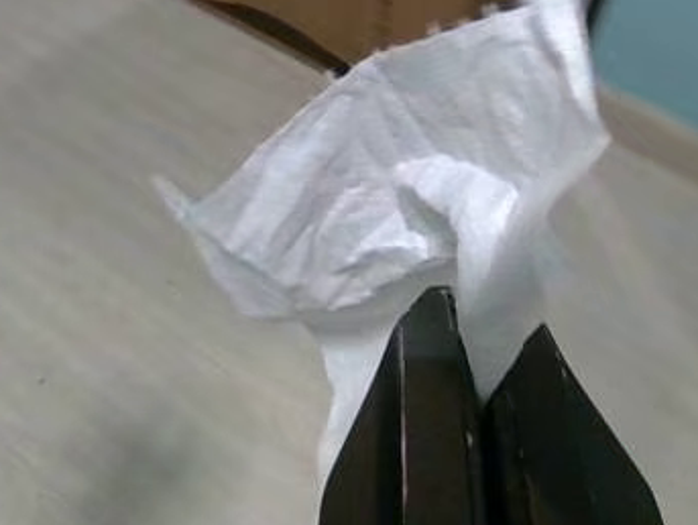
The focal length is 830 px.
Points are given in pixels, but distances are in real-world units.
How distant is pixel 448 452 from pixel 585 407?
0.056 ft

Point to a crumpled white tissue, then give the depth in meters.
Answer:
(426, 182), 0.108 meters

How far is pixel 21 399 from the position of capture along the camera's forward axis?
84.7 centimetres

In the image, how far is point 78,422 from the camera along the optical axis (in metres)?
0.837

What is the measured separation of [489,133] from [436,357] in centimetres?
3.7

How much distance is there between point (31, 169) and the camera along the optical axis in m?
0.977

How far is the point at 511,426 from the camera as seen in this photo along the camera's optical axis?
0.241 feet

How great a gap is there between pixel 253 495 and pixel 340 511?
0.768m

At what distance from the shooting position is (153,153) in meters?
0.992

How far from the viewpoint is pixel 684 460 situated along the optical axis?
0.837 m

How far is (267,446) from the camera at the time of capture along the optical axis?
831mm

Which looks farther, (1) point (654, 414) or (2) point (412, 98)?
(1) point (654, 414)

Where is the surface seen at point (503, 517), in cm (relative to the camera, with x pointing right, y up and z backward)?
(1.3, -2.2, -7.1)

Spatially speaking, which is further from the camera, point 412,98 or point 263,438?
point 263,438

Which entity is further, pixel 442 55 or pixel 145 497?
pixel 145 497

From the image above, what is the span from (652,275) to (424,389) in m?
0.921

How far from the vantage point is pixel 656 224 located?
0.965 meters

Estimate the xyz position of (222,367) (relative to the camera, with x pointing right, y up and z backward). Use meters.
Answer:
(-0.129, -0.107, -0.868)
